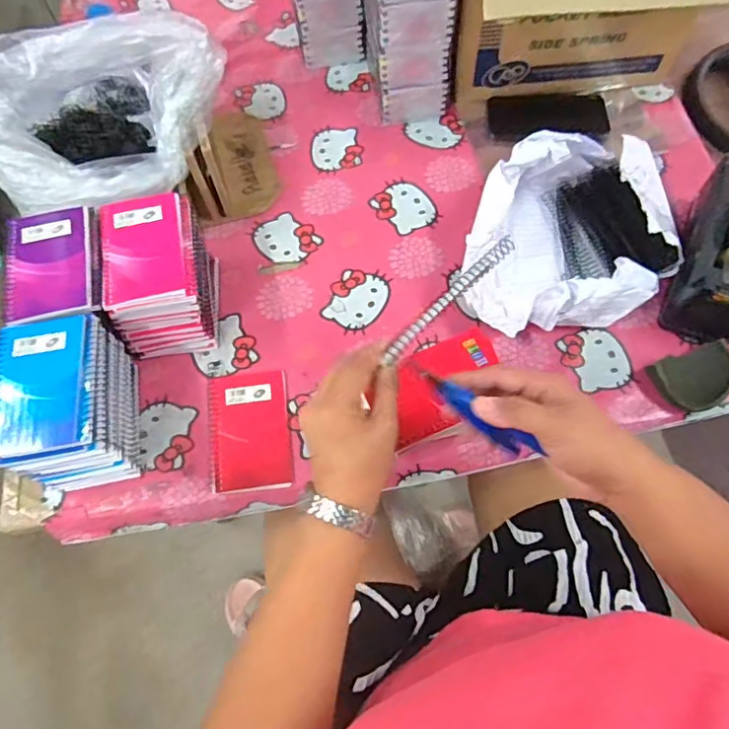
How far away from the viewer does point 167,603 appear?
1.231 meters

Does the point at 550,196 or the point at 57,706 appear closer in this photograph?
the point at 550,196

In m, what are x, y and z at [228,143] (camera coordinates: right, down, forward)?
(-0.191, -0.309, 0.780)

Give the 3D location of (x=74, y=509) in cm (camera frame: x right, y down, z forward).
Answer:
(-30.0, 15.0, 58.0)

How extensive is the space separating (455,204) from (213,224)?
0.319m

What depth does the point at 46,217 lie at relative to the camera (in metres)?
0.604

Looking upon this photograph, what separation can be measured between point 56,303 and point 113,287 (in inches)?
2.26

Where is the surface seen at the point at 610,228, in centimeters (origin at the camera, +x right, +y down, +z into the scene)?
(30.4, -16.9, 68.8)

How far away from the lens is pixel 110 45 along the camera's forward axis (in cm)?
65.6

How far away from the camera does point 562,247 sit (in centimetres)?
69.8

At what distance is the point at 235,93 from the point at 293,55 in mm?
118

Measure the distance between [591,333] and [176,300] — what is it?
18.39 inches

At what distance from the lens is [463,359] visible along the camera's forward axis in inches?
21.25

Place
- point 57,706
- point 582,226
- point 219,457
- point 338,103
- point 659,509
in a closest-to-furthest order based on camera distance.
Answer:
point 659,509, point 219,457, point 582,226, point 338,103, point 57,706

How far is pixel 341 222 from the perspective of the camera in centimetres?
73.2

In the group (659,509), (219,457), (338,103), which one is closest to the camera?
(659,509)

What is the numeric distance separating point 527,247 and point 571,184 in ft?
0.348

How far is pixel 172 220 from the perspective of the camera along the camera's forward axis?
0.601 m

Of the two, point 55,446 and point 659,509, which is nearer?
point 659,509

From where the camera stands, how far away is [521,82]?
0.781 meters

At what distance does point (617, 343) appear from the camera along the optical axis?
25.33 inches

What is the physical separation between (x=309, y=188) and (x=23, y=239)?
0.348 meters
